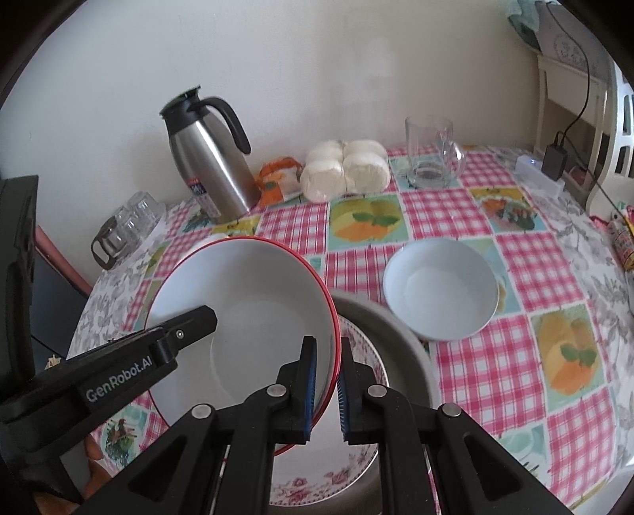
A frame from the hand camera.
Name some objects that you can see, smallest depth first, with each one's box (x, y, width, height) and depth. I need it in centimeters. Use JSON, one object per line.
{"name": "white floral plate", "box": [269, 316, 120, 190], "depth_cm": 14.9}
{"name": "white bowl", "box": [383, 238, 115, 103], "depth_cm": 23.1}
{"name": "clear glass mug", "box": [406, 115, 61, 74], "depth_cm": 32.4}
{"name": "white bread bun pack", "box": [343, 151, 48, 43], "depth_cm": 35.1}
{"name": "white bread bun pack", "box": [300, 158, 46, 45], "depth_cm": 36.6}
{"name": "white bread bun pack", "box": [343, 139, 45, 23], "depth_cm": 37.2}
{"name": "white bread bun pack", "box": [306, 140, 38, 24], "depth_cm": 38.7}
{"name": "orange plastic packet", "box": [256, 156, 46, 51], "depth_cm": 41.7}
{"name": "clear glass mug", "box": [114, 205, 30, 47], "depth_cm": 47.8}
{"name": "clear glass mug", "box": [125, 191, 37, 48], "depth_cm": 54.0}

